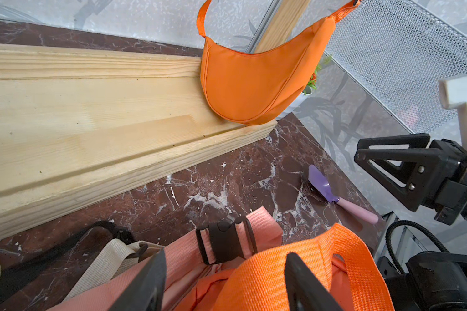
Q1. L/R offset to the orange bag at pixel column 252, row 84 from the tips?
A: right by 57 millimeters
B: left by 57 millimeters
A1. A: right by 57 millimeters

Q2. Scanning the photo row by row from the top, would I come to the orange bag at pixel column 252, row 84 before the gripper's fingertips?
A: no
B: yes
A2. B: yes

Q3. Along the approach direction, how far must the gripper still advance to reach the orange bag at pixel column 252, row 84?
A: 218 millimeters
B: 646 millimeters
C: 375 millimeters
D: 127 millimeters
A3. C: 375 millimeters

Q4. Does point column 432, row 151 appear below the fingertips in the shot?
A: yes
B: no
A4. B: no

